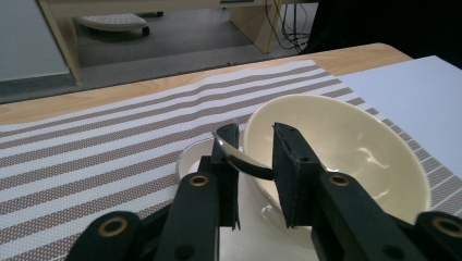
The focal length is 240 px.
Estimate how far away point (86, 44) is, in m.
1.424
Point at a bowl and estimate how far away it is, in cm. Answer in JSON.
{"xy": [360, 149], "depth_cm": 19.3}
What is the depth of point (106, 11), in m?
1.052
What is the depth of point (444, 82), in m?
0.385
